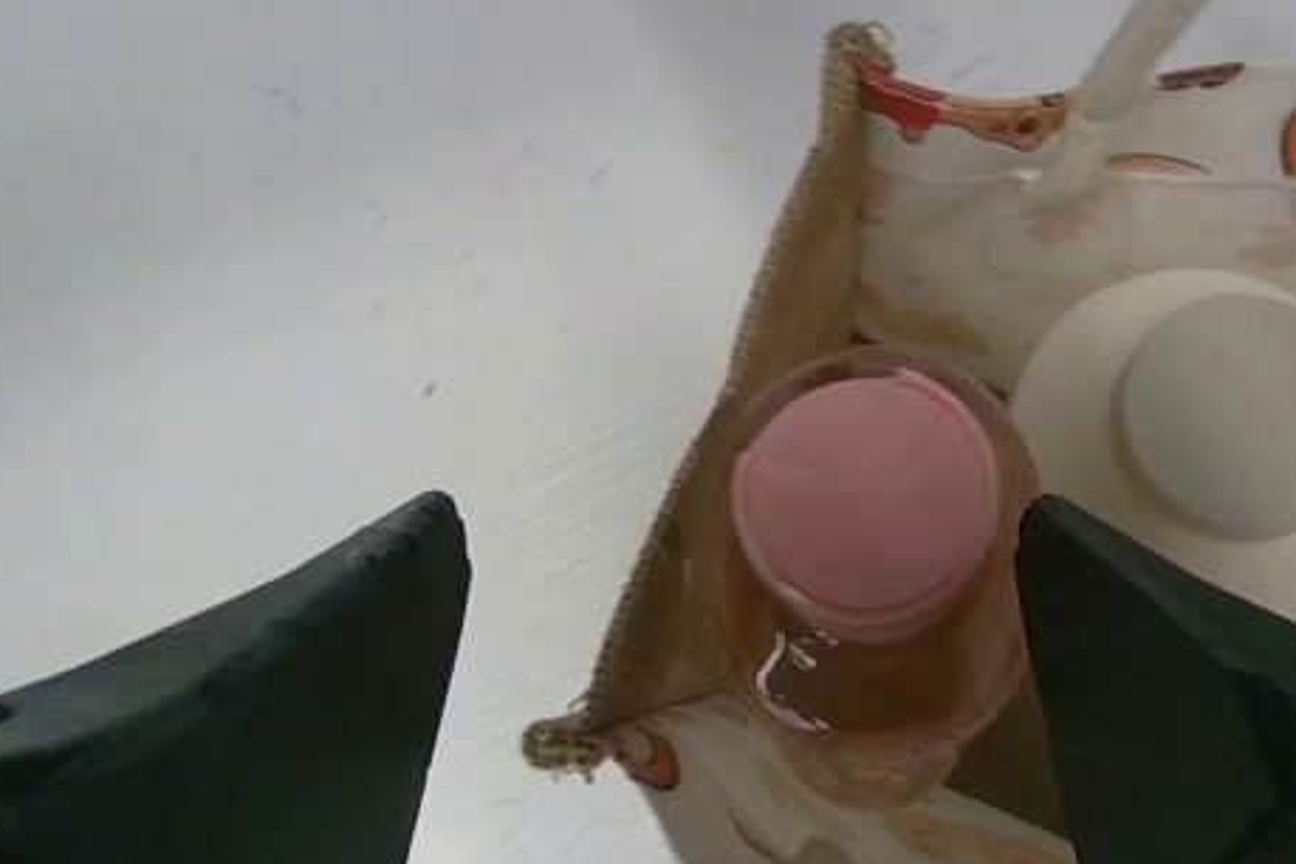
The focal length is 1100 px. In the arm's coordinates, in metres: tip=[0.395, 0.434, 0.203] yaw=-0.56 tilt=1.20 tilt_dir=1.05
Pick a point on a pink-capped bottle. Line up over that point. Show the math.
Pink-capped bottle: pixel (868, 501)
Going straight down, the gripper lands at: (742, 516)
Gap right in the image: about 0.017 m
Gap up in the image: about -0.002 m
Image right, in the arm's axes = (cos(yaw), sin(yaw)) = (cos(-0.56), sin(-0.56)) = (0.847, -0.531)
Image up, in the arm's axes = (-sin(yaw), cos(yaw)) = (0.531, 0.847)
Move = gap right * image right + gap up * image up = 0.017 * (0.847, -0.531) + (-0.002) * (0.531, 0.847) = (0.013, -0.011) m
Target = tip + move = (0.395, 0.434) + (0.013, -0.011) = (0.408, 0.423) m
Distance to move = sqrt(0.013^2 + (-0.011)^2) = 0.017 m
Lined up to begin with (within 0.02 m)? 0.017 < 0.02, so yes
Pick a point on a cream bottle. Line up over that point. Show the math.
Cream bottle: pixel (1209, 419)
Going straight down, the gripper lands at: (742, 516)
Gap right in the image: about 0.070 m
Gap up in the image: about 0.019 m
Image right, in the arm's axes = (cos(yaw), sin(yaw)) = (cos(-0.56), sin(-0.56)) = (0.847, -0.531)
Image up, in the arm's axes = (-sin(yaw), cos(yaw)) = (0.531, 0.847)
Move = gap right * image right + gap up * image up = 0.070 * (0.847, -0.531) + 0.019 * (0.531, 0.847) = (0.069, -0.021) m
Target = tip + move = (0.395, 0.434) + (0.069, -0.021) = (0.464, 0.413) m
Distance to move = sqrt(0.069^2 + (-0.021)^2) = 0.072 m
Lined up to begin with (within 0.02 m)? 0.072 >= 0.02, so no
